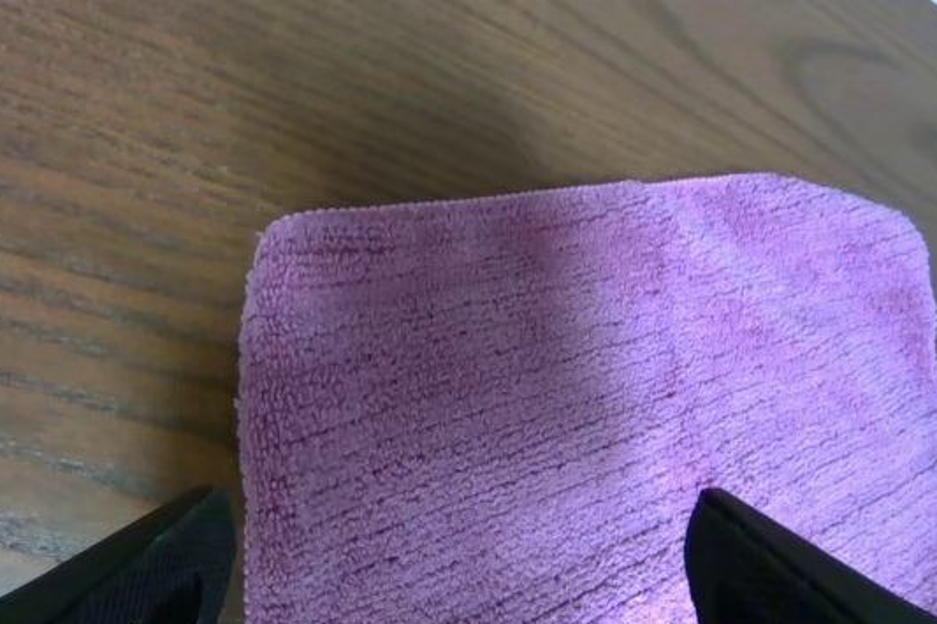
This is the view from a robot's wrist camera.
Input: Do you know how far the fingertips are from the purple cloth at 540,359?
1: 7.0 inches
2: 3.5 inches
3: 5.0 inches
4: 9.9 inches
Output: 2: 3.5 inches
